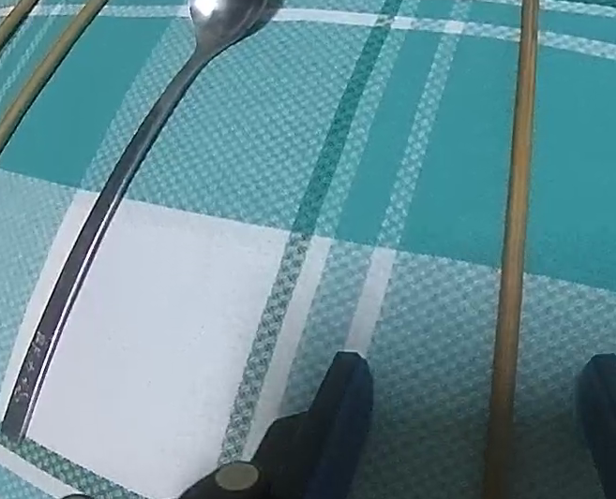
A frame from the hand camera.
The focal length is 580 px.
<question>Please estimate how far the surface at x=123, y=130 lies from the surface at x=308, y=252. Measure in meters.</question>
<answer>0.079 meters</answer>
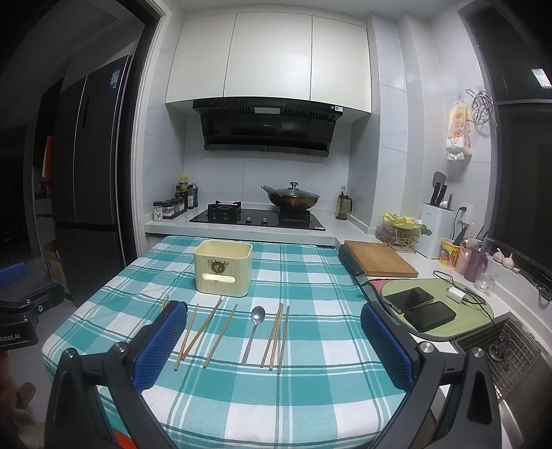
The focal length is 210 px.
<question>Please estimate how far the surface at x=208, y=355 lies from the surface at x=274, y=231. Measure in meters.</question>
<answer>0.735 meters</answer>
